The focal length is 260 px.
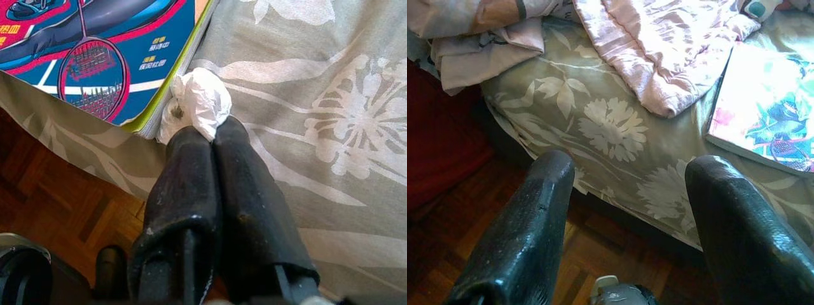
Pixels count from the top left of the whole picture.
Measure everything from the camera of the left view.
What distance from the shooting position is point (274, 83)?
10.9 centimetres

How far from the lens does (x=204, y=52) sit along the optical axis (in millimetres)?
115

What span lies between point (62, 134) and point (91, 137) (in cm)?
3.0

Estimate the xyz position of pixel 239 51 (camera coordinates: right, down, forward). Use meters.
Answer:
(0.017, -0.044, 0.114)

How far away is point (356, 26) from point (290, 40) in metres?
0.028

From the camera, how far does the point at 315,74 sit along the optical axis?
10.7cm

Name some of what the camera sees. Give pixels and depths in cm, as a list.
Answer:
- book [96,51]: 12.2 cm
- crumpled white tissue [197,102]: 9.2 cm

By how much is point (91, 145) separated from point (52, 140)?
0.044 metres

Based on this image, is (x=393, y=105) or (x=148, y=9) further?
(x=148, y=9)

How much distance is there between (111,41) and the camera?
0.120m

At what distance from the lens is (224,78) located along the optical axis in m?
0.112

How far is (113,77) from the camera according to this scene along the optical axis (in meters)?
0.113

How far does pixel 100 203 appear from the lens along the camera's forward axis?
651 mm

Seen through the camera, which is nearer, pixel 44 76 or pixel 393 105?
pixel 393 105

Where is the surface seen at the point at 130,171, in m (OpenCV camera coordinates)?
(-0.044, 0.013, 0.152)

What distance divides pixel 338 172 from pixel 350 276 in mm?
39

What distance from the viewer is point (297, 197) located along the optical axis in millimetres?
100

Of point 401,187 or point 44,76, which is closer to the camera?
point 401,187
